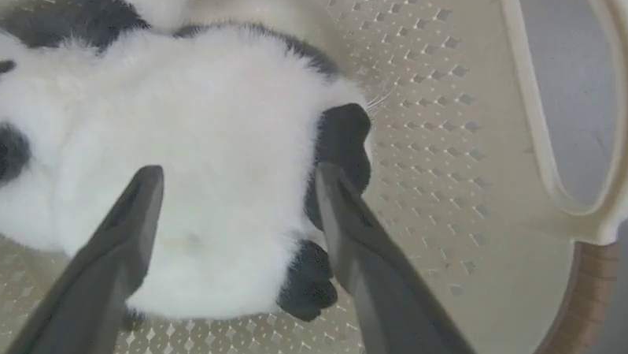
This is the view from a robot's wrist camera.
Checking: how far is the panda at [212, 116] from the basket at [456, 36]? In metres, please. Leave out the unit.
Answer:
0.114
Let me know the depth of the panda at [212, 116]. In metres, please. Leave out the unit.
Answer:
0.152
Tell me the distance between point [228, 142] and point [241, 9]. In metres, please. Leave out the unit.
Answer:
0.134
